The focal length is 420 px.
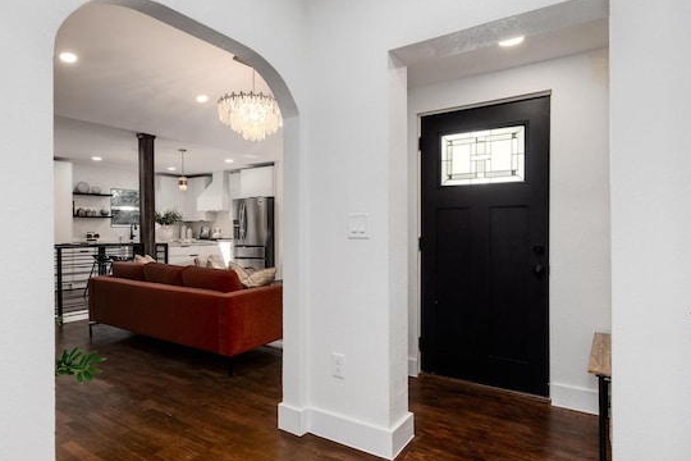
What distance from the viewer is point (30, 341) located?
4.22 ft

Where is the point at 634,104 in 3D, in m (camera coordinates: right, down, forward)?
(1.09, -0.48, 1.63)

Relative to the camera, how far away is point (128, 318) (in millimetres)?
4156

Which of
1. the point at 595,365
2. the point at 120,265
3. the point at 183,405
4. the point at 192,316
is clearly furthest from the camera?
the point at 120,265

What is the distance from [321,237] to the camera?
7.96 ft

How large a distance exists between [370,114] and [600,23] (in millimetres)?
1444

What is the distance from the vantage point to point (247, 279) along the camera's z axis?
3808mm

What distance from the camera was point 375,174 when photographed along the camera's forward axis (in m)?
2.24

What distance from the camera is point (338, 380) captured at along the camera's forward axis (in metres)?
2.37

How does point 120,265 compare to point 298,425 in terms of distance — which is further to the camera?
point 120,265

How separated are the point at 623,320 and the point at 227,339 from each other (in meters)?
2.71

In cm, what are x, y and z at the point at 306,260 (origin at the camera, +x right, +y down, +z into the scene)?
(-23, 18, 246)

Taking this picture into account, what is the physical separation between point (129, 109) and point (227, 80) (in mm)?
1480

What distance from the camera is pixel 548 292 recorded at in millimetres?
2975

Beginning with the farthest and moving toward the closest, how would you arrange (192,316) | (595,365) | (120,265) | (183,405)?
(120,265) → (192,316) → (183,405) → (595,365)

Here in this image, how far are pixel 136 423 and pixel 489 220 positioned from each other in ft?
9.07

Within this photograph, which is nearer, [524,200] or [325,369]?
[325,369]

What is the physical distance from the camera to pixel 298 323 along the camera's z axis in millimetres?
2429

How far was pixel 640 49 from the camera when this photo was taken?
1617 mm

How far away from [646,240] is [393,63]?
144cm

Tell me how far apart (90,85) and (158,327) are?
2.32 m

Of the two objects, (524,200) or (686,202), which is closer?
(686,202)

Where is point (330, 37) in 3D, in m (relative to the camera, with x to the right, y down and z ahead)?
(-0.09, -1.09, 2.40)
